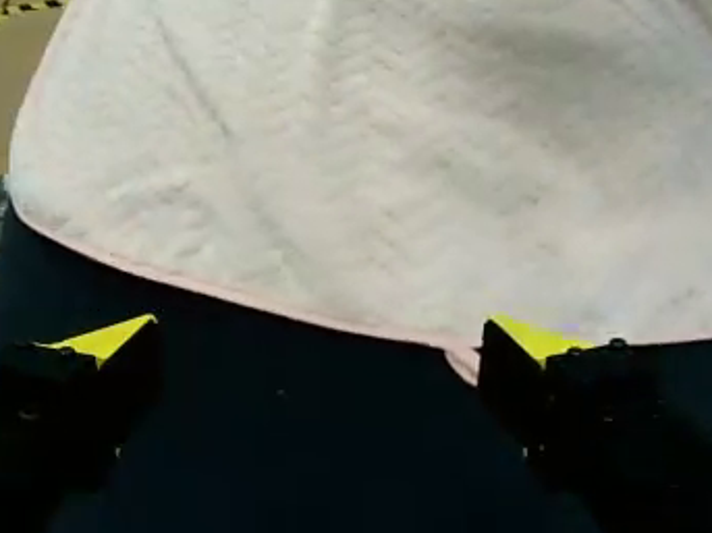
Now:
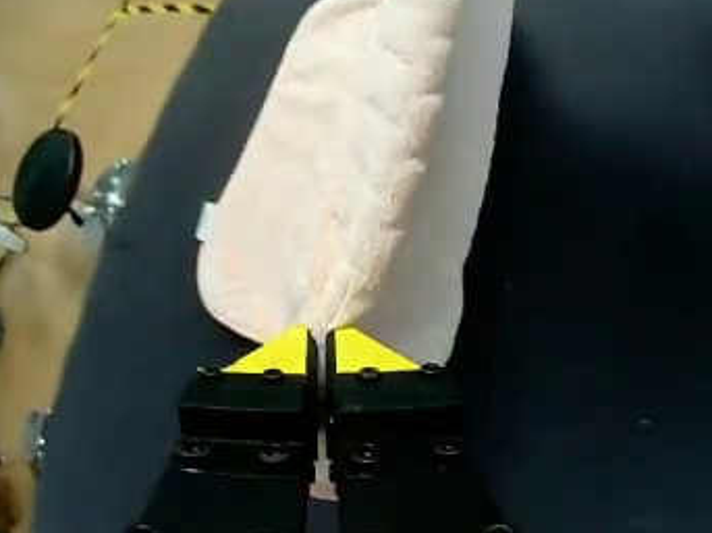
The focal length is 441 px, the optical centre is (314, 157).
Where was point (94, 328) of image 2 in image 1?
[0, 331]
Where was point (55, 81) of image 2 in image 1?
out of view
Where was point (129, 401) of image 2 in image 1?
hidden
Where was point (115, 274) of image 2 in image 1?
[16, 258]
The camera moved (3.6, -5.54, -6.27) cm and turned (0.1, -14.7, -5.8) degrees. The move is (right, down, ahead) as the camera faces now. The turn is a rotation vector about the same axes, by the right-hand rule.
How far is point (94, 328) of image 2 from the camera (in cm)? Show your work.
Same point in image 1: (0, 331)
Lens distortion: too large to triangulate
Depth by eye: about 36.4 cm
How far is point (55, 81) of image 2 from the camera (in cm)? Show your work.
Same point in image 1: out of view, so can't triangulate
Depth by eye: about 181.9 cm
